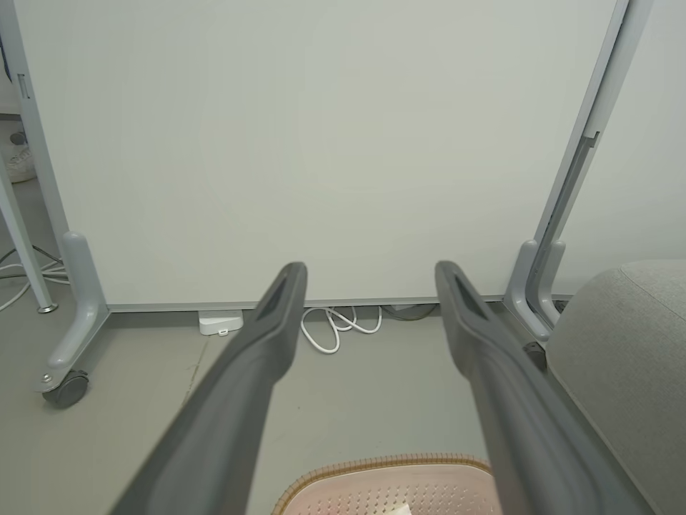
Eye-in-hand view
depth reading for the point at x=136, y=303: 77.4 centimeters
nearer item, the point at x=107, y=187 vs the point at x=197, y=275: The point at x=107, y=187
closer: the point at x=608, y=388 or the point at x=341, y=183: The point at x=608, y=388
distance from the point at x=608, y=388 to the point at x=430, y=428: 30.3 centimeters
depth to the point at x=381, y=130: 63.1 centimeters
